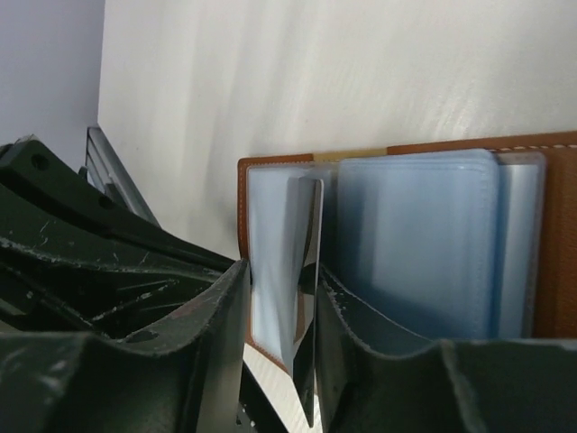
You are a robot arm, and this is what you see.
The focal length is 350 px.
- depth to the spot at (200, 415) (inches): 2.6
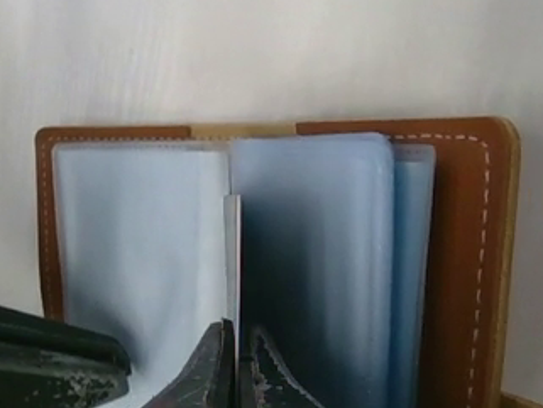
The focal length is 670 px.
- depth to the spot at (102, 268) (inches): 7.6
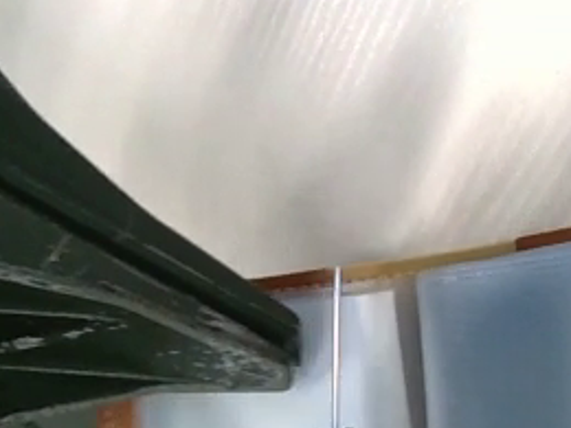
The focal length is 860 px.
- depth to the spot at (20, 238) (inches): 5.8
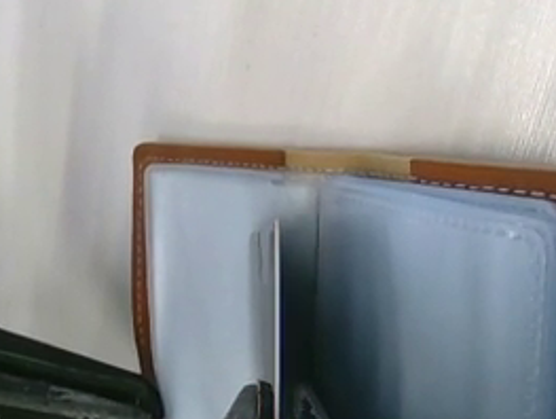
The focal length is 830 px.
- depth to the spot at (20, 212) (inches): 11.7
